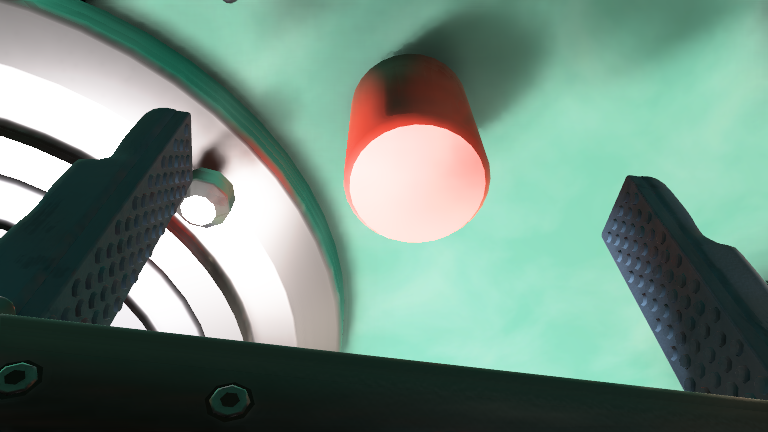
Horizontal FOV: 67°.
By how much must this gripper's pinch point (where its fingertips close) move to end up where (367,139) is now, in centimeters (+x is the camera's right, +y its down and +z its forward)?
(-1.1, -1.3, 2.0)

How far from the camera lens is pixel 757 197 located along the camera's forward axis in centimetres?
25.3

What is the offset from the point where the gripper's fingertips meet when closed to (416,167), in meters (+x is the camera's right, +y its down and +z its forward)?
(0.003, -0.005, 0.024)

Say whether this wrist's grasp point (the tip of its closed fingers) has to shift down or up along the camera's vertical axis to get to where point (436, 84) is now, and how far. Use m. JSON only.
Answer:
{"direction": "up", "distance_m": 0.034}

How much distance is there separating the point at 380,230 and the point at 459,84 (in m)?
0.066

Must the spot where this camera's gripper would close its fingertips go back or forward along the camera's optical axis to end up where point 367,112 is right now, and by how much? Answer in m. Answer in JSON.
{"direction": "forward", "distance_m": 0.034}

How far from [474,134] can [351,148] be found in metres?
0.038

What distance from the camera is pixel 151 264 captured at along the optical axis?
0.728 feet

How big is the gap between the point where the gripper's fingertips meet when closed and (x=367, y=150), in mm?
26

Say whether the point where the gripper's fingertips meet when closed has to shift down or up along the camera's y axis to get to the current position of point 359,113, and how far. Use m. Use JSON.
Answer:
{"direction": "up", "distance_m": 0.024}

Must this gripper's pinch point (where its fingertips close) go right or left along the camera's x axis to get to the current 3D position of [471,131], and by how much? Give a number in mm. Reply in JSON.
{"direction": "right", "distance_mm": 20}

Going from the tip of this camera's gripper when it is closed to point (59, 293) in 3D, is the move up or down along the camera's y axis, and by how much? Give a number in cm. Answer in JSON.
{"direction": "down", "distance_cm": 2.1}

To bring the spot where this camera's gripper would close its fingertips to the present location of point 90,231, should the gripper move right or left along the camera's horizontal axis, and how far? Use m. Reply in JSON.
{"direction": "left", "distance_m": 0.056}

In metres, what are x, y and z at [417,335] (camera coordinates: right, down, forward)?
(0.017, 0.061, 0.297)

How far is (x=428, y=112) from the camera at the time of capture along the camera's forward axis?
172 mm

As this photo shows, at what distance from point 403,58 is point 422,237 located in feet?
0.227

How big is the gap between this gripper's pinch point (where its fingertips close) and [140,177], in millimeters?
66

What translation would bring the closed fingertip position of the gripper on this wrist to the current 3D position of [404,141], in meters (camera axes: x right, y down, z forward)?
(0.000, -0.012, 0.019)

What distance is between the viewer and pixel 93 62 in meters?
0.196

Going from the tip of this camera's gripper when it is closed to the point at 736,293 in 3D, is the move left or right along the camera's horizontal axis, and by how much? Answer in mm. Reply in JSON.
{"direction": "right", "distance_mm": 61}
